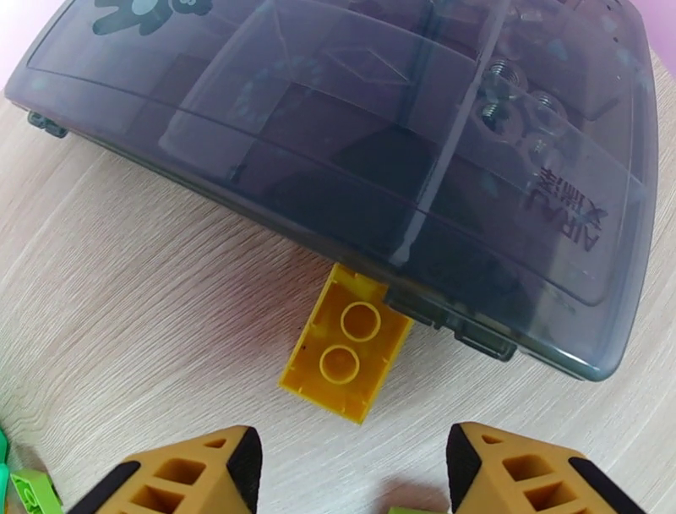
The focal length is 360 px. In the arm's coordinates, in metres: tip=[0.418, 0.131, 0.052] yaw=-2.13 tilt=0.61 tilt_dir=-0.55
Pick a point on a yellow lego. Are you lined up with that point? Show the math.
Yellow lego: at (346, 355)
Spot straight below the gripper: (356, 421)
Gap right in the image ≈ -0.004 m
Gap up in the image ≈ 0.023 m
Image right, in the arm's axes = (cos(yaw), sin(yaw)) = (cos(-2.13), sin(-2.13)) = (-0.531, -0.848)
Image up, in the arm's axes = (-sin(yaw), cos(yaw)) = (0.848, -0.531)
Move = gap right × image right + gap up × image up = -0.004 × (-0.531, -0.848) + 0.023 × (0.848, -0.531) = (0.022, -0.009) m
Goal = tip + move = (0.418, 0.131) + (0.022, -0.009) = (0.440, 0.122) m
Length of the move = √(0.022² + (-0.009)²) = 0.024 m
Lined up (within 0.02 m)? 0.024 ≥ 0.02, so no
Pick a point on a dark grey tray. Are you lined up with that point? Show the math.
Dark grey tray: at (338, 127)
Spot straight below the gripper: (356, 421)
Gap right in the image ≈ -0.004 m
Gap up in the image ≈ 0.082 m
Image right, in the arm's axes = (cos(yaw), sin(yaw)) = (cos(-2.13), sin(-2.13)) = (-0.531, -0.848)
Image up, in the arm's axes = (-sin(yaw), cos(yaw)) = (0.848, -0.531)
Move = gap right × image right + gap up × image up = -0.004 × (-0.531, -0.848) + 0.082 × (0.848, -0.531) = (0.072, -0.040) m
Goal = tip + move = (0.418, 0.131) + (0.072, -0.040) = (0.490, 0.091) m
Length of the move = √(0.072² + (-0.040)²) = 0.082 m
Lined up (within 0.02 m)? 0.082 ≥ 0.02, so no
